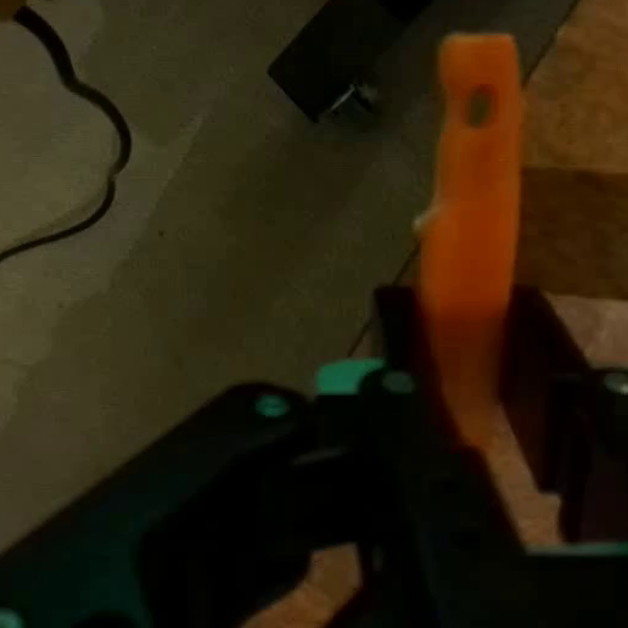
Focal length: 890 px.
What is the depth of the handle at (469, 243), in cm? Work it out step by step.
Physical size ≈ 1.6 cm
Endpoints: (420, 238), (517, 248)
Size in the image = sqrt((517 - 420)^2 + (248 - 238)^2) = 98 px
Depth = focal length * physical size / size in the image = 890 * 1.6 / 98 = 14.5 cm
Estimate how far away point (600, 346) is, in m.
0.229
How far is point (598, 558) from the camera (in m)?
0.095
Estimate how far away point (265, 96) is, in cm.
100.9
